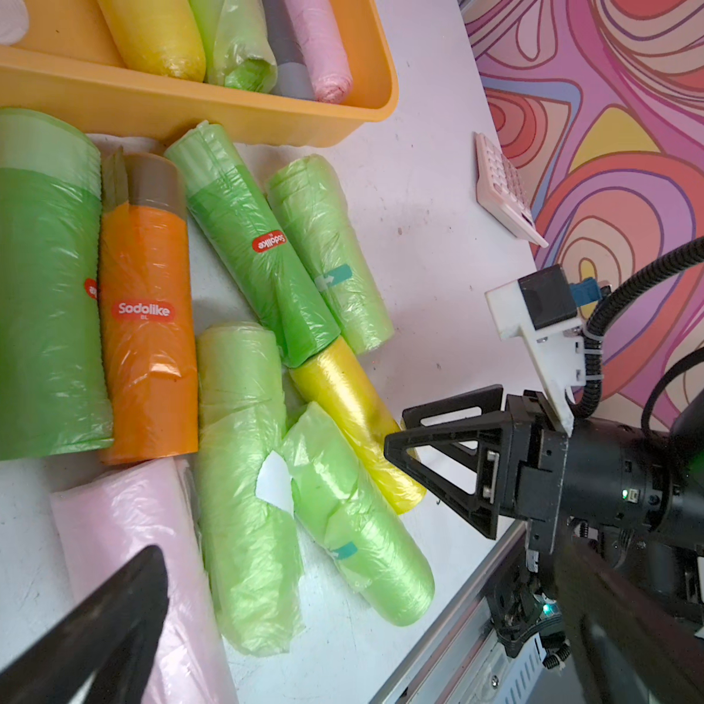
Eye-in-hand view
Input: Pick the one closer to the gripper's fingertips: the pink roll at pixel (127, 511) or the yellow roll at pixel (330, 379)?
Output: pink roll
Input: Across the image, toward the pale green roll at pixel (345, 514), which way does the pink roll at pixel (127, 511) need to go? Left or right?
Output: right
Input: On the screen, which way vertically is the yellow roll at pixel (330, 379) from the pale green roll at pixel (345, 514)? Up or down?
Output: up
